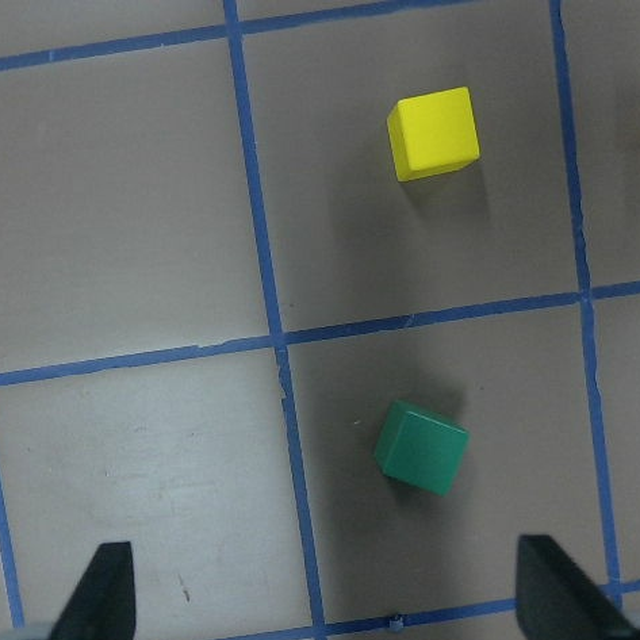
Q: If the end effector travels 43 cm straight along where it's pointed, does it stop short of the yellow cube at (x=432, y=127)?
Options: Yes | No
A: No
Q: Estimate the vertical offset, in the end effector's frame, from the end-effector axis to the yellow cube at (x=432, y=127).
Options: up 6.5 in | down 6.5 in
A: up 6.5 in
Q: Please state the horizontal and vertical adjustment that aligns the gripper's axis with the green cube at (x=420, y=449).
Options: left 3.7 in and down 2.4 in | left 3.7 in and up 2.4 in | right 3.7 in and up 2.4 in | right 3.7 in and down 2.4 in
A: right 3.7 in and down 2.4 in
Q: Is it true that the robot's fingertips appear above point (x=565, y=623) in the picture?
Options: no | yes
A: yes
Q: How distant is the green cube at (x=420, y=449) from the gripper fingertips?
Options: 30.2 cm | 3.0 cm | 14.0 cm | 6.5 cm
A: 30.2 cm
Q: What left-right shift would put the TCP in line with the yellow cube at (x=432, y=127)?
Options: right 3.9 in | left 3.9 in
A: right 3.9 in
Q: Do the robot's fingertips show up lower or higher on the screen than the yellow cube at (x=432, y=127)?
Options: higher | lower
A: lower
